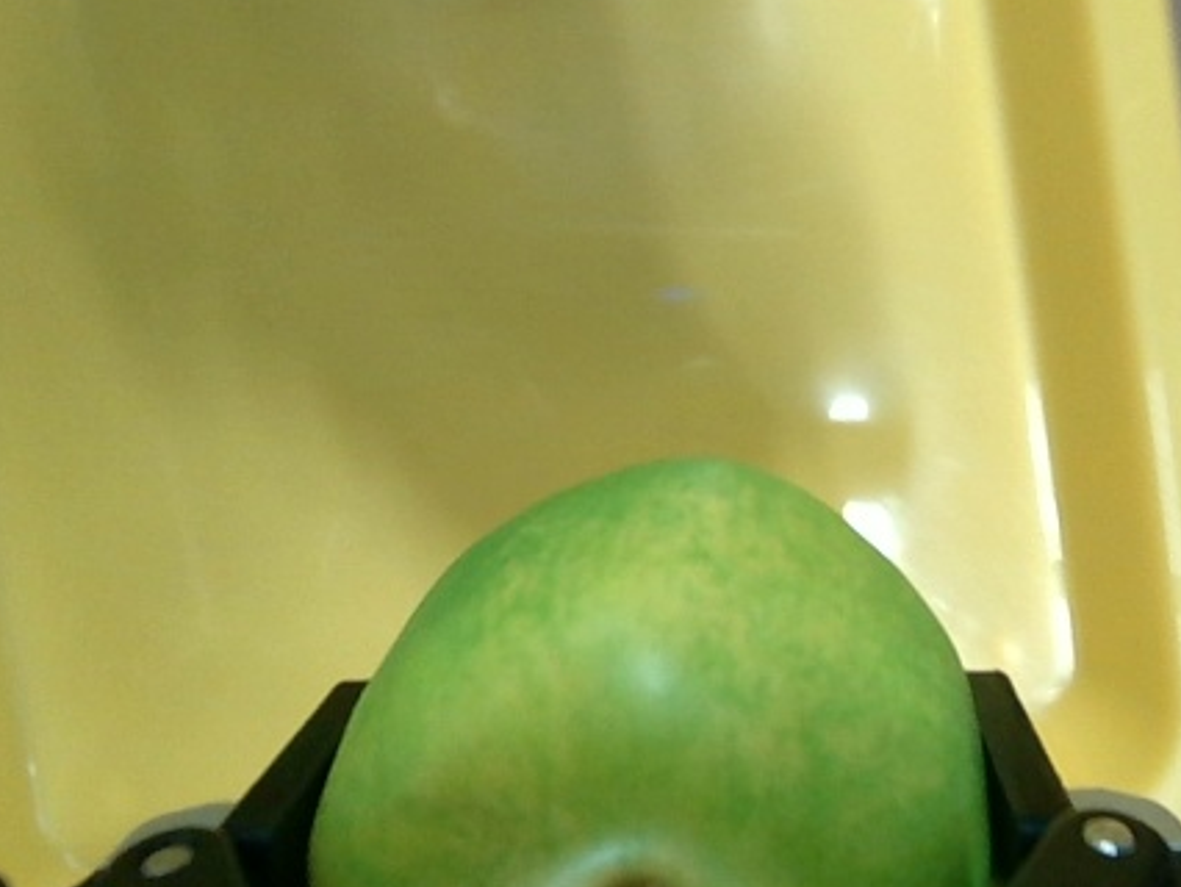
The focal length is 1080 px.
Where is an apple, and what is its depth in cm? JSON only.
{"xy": [655, 727], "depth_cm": 10.3}
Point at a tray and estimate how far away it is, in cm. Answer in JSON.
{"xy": [547, 200], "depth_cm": 21.1}
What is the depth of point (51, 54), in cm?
20.8
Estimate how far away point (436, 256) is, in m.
0.211
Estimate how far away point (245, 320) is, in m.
0.211
